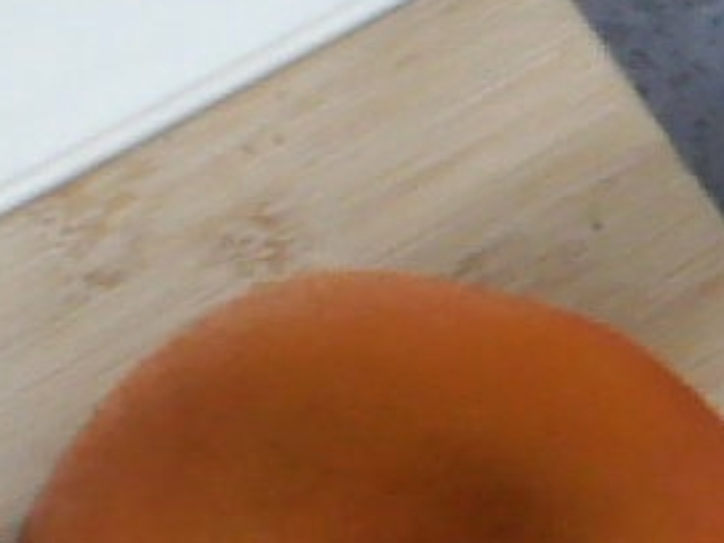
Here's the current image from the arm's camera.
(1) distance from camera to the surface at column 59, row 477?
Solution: 0.10 meters
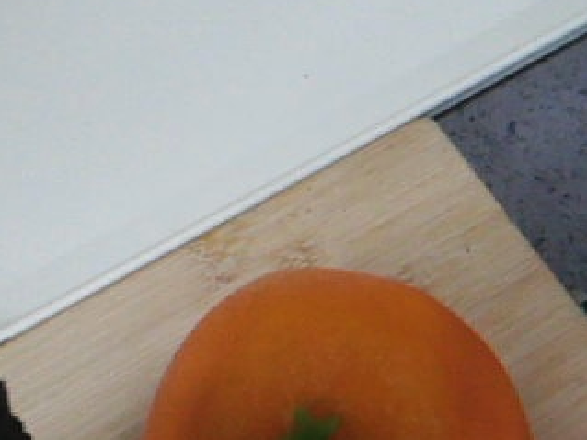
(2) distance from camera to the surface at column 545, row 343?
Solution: 0.21 meters
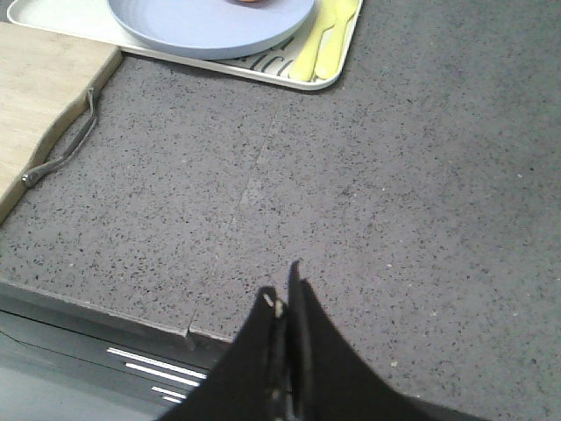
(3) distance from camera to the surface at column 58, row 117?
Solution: 0.39 meters
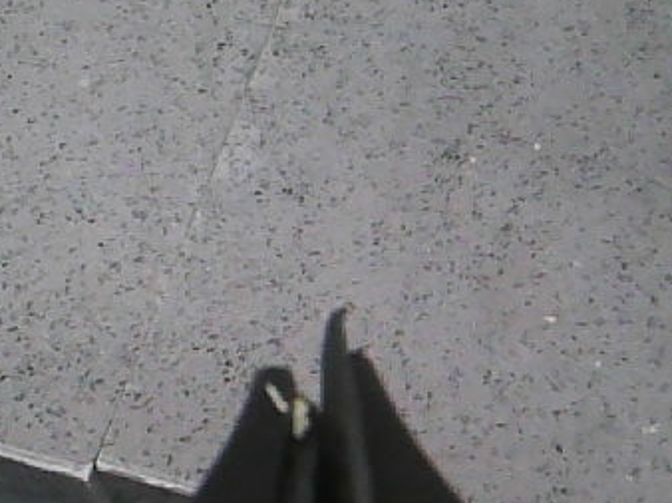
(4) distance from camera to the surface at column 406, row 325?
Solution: 0.33 meters
